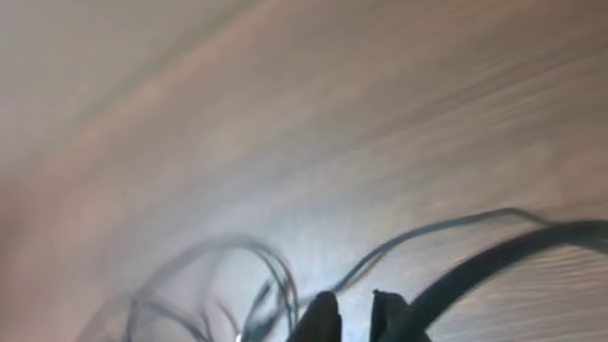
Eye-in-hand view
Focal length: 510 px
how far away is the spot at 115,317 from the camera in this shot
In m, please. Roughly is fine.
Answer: 0.60 m.
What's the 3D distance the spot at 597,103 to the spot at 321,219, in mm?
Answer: 237 mm.
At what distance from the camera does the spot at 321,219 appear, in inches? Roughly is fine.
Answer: 17 in.
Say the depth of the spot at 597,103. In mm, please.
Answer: 310 mm.
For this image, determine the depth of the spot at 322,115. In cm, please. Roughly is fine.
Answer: 47 cm.
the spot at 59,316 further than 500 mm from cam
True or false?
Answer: True.
